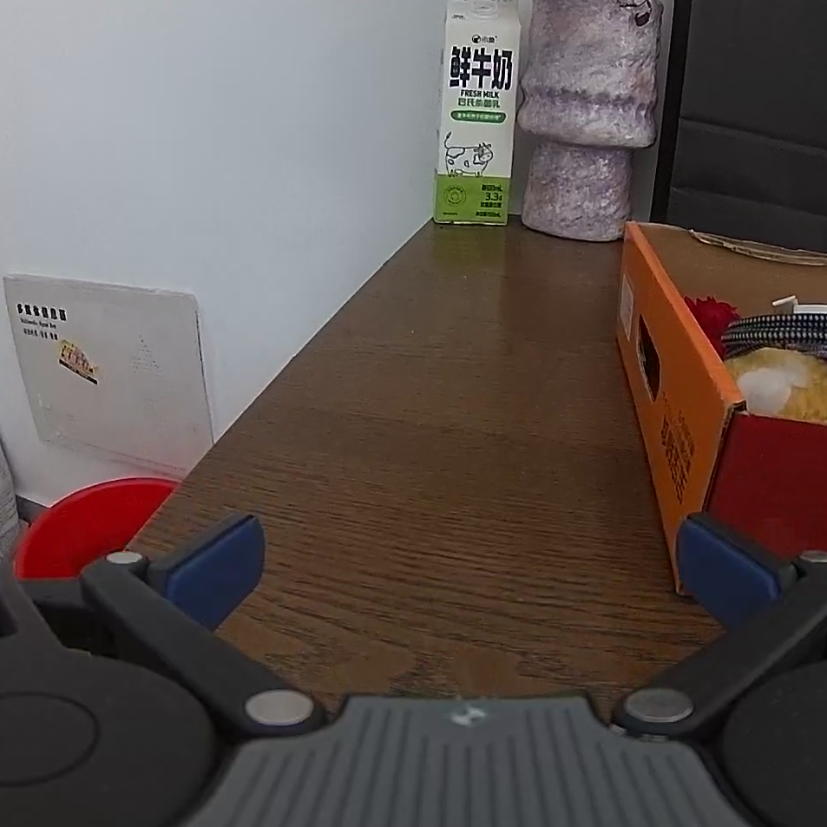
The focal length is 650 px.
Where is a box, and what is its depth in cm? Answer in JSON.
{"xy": [483, 22], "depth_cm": 55.2}
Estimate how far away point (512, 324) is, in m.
0.406
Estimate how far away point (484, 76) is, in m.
0.572
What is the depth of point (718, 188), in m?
0.556
